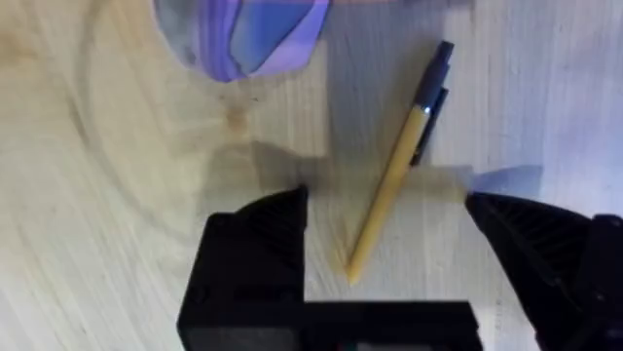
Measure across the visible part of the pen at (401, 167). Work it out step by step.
Real span ≈ 14.6 cm
Edges: (355, 282), (451, 44)
Span in the image = √((451 − 355)² + (282 − 44)²) = 257 px
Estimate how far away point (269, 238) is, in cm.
14.4
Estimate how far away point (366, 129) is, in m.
0.194
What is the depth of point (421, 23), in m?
0.176
